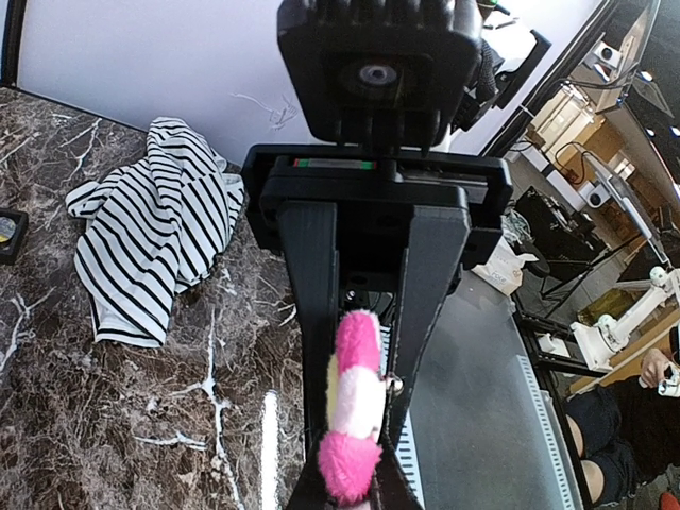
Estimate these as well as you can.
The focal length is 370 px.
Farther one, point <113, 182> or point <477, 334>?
point <477, 334>
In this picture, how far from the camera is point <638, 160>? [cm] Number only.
380.0
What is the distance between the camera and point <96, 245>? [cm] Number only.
36.1
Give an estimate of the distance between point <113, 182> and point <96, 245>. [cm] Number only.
9.9
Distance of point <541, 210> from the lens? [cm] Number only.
343.7
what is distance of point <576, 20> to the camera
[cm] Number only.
50.1
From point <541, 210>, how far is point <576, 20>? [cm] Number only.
339.7
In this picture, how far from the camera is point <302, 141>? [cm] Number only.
68.1
